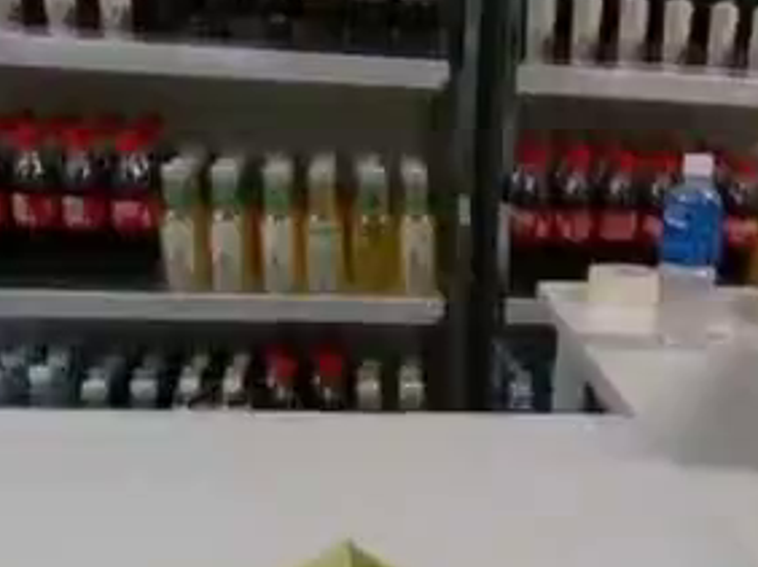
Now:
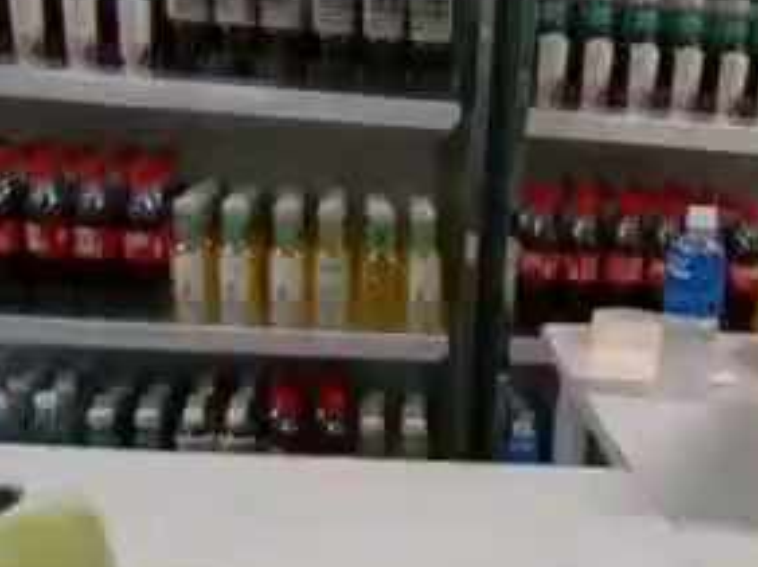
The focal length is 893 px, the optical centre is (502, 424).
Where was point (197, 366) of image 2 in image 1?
[191, 337]
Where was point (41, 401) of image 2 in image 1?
[35, 376]
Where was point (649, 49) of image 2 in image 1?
[638, 1]
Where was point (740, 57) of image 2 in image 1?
[730, 7]
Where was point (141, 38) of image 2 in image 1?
[121, 1]
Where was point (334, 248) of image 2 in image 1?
[325, 212]
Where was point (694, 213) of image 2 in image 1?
[690, 162]
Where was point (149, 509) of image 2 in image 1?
[152, 467]
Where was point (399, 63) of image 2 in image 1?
[385, 21]
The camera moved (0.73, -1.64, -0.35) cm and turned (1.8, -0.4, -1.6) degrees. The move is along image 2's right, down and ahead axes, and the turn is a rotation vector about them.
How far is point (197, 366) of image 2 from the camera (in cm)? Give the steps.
In image 1: (191, 337)
Lens distortion: small
Without the rotation = (191, 337) rotated by (-1.8, 0.4, 1.6) degrees = (201, 357)
Disparity in y = 357 - 366 = -9 px, too small to triangulate
Depth by eye: about 160.0 cm
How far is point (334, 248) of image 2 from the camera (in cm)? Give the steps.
In image 1: (325, 212)
Lens distortion: small
Without the rotation = (325, 212) rotated by (-1.8, 0.4, 1.6) degrees = (338, 237)
Disparity in y = 237 - 248 = -11 px
Pixels from centre = 237 - 424 = -187 px
Depth = (focal length * move down - pixels from centre * move ahead) / disparity = (893 * (-1.64) - (-187) * (-0.35)) / (-11) = (-1464.52 - 65.45) / (-11) = -1529.97 / (-11) = 139.1 cm
